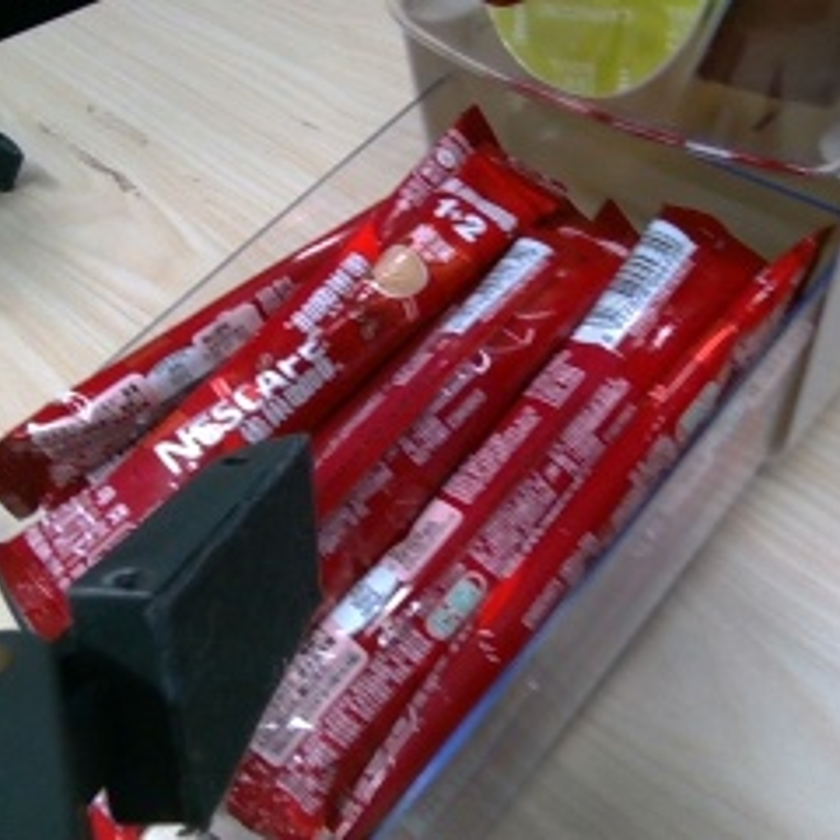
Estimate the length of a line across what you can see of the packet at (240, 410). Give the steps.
Physical span ≈ 14.5 cm
Edge pixels: (18, 603), (516, 172)
Span in pixels = sqrt((516 - 18)^2 + (603 - 172)^2) = 659 px
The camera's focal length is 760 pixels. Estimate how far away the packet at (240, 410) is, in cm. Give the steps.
Depth = focal length * physical span / span in pixels = 760 * 14.5 / 659 = 16.7 cm
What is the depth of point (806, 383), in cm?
17.9
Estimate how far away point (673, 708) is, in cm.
18.2
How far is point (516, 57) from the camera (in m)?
0.161
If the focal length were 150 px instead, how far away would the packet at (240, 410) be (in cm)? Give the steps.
Depth = focal length * physical span / span in pixels = 150 * 14.5 / 659 = 3.3 cm
